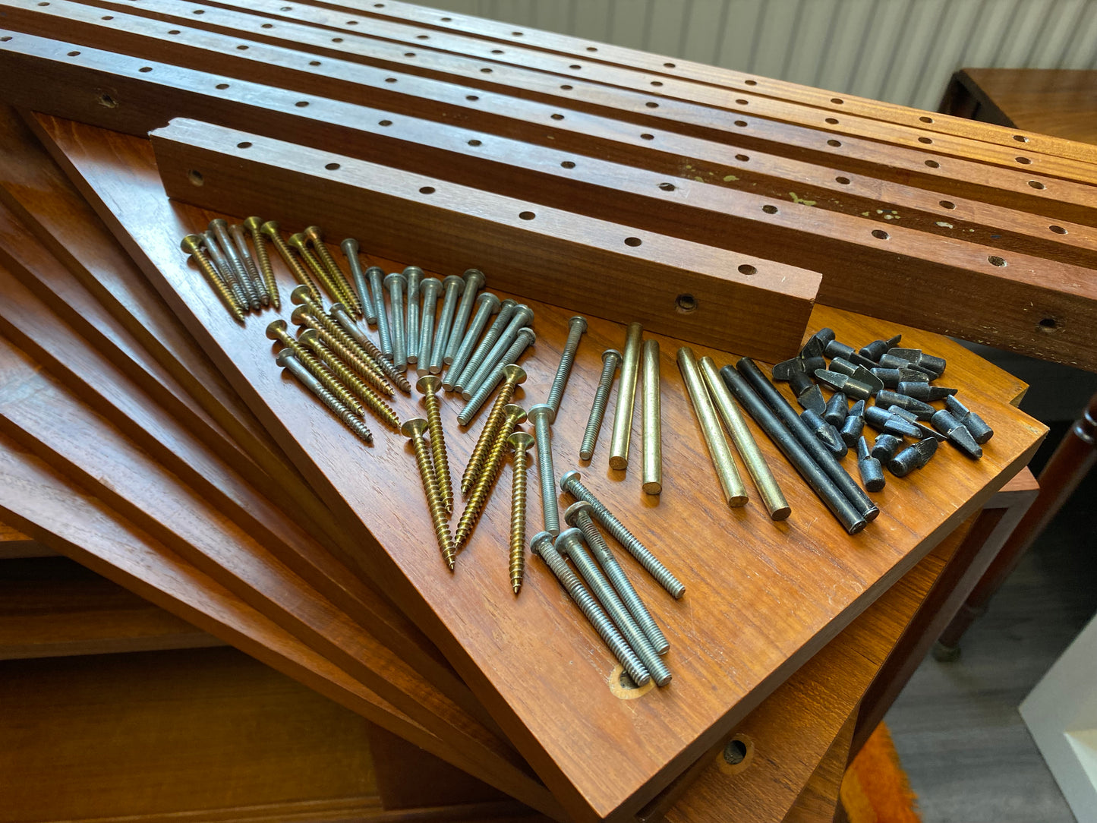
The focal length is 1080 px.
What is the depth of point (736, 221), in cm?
42.5
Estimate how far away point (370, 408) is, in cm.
38.6
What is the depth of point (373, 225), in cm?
44.0
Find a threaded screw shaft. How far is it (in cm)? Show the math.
Position in the image: (623, 536)
Edge pixels: (564, 475), (682, 595)
Span in pixels = √((682 − 564)² + (595 − 475)²) = 168 px
Real span ≈ 5.3 cm
Distance = focal length × real span ÷ span in pixels = 1080 × 5.3 ÷ 168 = 34.1 cm
